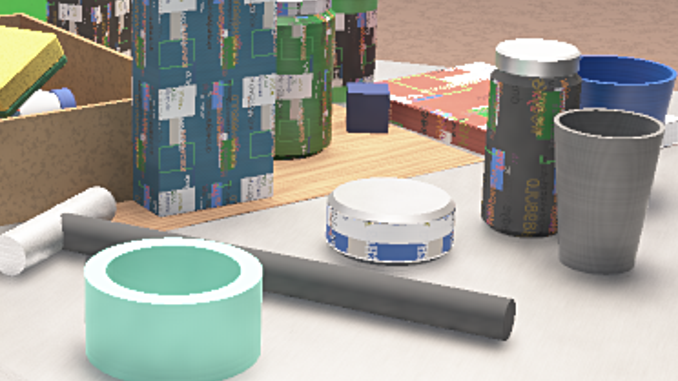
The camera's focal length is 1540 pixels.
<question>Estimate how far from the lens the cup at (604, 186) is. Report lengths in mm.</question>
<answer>982 millimeters</answer>
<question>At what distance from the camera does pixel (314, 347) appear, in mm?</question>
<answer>882 millimeters</answer>
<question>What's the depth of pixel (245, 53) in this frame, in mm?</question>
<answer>1076 millimeters</answer>
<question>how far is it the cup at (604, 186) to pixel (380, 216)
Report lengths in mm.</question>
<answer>141 millimeters</answer>
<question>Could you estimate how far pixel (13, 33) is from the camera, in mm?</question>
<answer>1139 millimeters</answer>
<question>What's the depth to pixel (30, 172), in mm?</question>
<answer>1050 millimeters</answer>
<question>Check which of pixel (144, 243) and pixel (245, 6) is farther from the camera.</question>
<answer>Pixel (245, 6)</answer>
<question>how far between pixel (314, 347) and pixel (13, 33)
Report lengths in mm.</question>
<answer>401 millimeters</answer>
